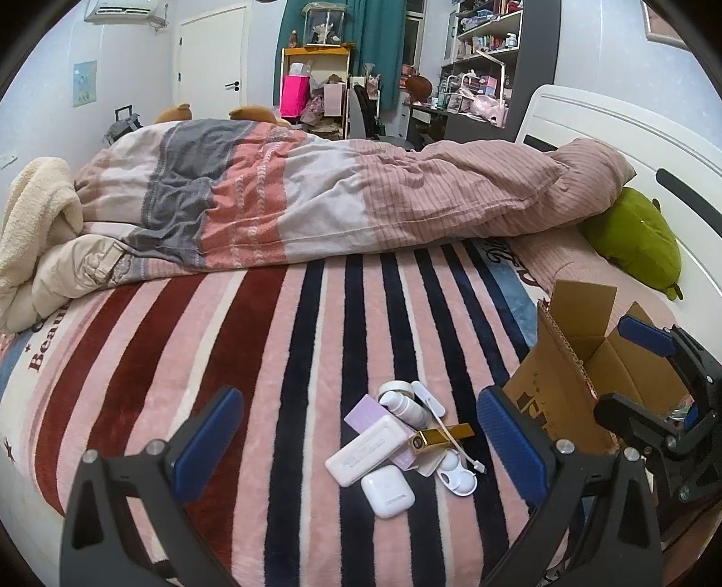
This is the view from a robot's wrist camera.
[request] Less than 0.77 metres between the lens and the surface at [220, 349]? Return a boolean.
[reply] true
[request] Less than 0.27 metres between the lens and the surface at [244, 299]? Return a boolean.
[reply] false
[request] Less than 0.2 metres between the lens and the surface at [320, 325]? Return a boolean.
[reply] false
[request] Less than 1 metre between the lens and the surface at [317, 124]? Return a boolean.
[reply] false
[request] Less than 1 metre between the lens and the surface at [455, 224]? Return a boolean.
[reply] true
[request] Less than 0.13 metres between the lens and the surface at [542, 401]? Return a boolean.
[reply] false
